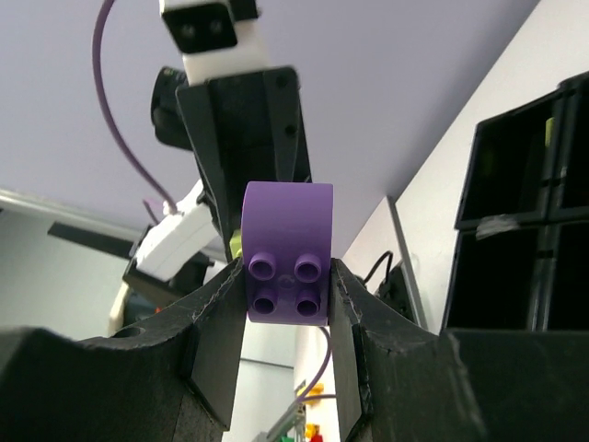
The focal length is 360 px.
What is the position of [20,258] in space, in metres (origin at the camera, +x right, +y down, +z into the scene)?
(-1.959, 0.274, 2.489)

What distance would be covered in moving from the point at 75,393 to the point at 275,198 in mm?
101

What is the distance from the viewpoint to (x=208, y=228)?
44.8 centimetres

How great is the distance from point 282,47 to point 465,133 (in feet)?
1.124

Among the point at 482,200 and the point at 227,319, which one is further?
the point at 482,200

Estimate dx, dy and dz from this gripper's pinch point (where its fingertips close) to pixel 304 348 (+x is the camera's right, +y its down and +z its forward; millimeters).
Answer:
(12, 367, 926)

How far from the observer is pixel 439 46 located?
1.993 feet

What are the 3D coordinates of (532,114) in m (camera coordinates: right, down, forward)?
(0.274, -0.124, 0.426)

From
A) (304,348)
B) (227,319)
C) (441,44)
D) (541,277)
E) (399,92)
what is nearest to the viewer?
(227,319)

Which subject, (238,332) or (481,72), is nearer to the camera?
(238,332)

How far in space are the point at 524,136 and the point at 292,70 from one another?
1.181ft

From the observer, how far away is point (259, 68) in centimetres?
25.1

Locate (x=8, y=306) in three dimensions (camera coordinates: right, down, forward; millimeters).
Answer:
(-1907, 567, 2325)

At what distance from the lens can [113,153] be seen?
0.741 meters

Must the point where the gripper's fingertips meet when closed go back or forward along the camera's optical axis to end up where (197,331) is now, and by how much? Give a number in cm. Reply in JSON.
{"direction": "back", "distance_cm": 7.3}

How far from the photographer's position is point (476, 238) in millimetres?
418

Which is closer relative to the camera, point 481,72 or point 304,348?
point 481,72

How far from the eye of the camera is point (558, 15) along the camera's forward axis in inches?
18.88

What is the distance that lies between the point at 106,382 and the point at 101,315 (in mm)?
2773

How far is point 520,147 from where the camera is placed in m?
0.450

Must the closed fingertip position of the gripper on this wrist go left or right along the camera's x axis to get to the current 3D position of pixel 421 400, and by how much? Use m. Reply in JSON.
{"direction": "right", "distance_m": 0.019}

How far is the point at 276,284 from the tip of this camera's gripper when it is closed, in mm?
12

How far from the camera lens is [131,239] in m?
0.848

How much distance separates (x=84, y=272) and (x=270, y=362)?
1448mm

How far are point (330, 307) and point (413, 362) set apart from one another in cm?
8.7

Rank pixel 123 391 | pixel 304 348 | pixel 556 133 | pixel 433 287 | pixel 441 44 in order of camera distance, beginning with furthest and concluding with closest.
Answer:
pixel 304 348
pixel 441 44
pixel 433 287
pixel 556 133
pixel 123 391

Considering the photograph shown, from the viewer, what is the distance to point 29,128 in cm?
71.1
